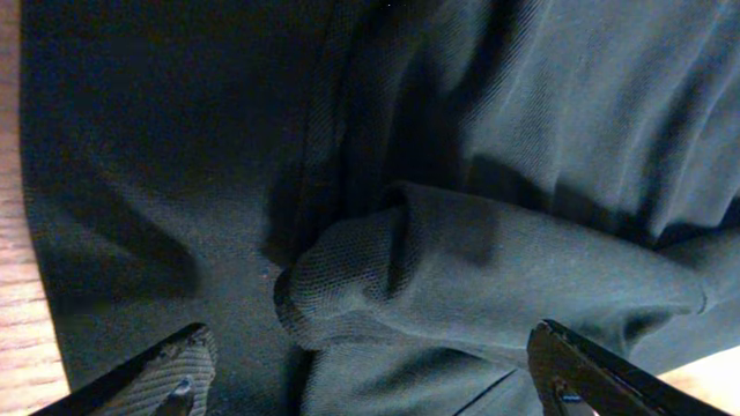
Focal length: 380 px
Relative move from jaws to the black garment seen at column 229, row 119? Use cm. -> left: 3.6 / up: 5.0 / forward: 2.6
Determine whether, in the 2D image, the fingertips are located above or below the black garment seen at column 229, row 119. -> below
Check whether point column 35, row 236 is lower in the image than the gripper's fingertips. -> no
